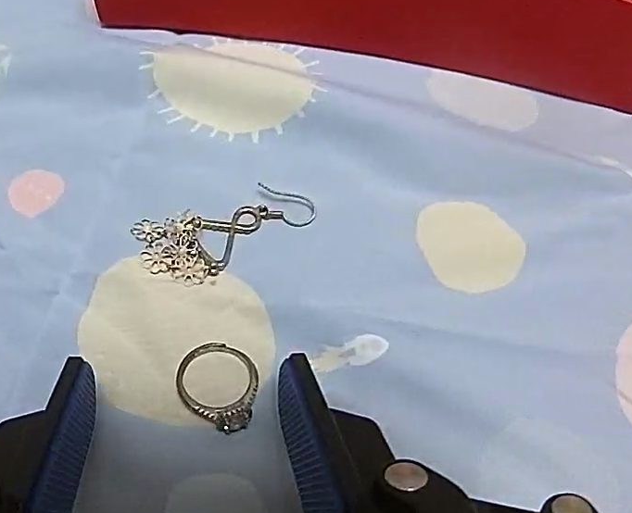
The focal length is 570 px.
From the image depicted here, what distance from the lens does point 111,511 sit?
0.12 metres

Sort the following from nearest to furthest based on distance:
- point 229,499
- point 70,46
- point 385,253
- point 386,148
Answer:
1. point 229,499
2. point 385,253
3. point 386,148
4. point 70,46

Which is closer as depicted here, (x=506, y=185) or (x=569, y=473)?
(x=569, y=473)

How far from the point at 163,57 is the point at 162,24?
0.088ft

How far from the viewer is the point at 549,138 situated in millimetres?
196

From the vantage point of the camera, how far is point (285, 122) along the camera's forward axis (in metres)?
0.19

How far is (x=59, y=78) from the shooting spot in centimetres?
19.8

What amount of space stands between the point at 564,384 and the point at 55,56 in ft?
0.72

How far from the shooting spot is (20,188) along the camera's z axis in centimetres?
16.7

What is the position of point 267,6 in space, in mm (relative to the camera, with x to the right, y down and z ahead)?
(-15, -95, 202)

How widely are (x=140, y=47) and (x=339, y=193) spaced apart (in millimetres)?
102

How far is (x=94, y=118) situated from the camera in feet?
0.61

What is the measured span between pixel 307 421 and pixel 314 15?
15.9cm

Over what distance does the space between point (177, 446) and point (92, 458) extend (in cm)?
2.1

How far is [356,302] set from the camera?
15.4 centimetres

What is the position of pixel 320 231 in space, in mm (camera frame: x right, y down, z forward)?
(1, -7, 166)

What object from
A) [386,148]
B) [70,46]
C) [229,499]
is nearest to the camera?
[229,499]

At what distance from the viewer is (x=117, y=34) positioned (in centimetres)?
21.5

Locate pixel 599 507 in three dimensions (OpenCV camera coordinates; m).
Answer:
(0.077, 0.065, 0.126)

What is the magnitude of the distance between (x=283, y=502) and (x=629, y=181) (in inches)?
6.34

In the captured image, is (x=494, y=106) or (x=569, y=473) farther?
(x=494, y=106)

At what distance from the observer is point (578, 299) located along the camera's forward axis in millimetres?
160

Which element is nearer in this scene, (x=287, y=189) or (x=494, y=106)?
(x=287, y=189)
